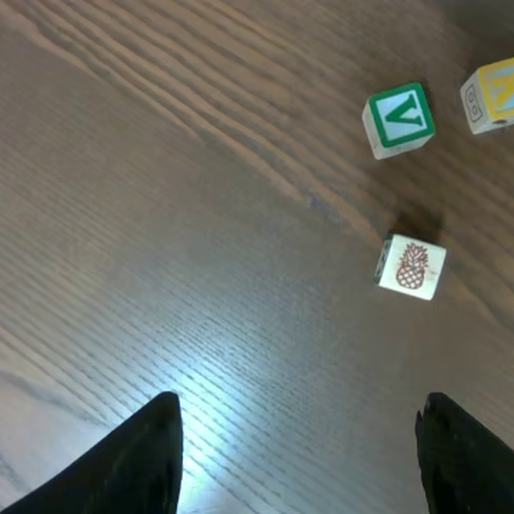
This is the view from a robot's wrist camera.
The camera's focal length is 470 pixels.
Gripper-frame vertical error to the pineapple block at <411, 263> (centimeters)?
down by 4.1 cm

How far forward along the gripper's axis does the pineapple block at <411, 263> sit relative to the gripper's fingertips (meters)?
approximately 0.154 m

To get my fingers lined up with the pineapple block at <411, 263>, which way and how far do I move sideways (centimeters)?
right by 6.3 cm

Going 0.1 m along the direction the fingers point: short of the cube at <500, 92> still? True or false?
true

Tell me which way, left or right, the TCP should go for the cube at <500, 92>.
right

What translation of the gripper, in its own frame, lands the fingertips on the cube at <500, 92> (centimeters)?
right by 11.1 cm, up by 4.3 cm, forward by 19.3 cm

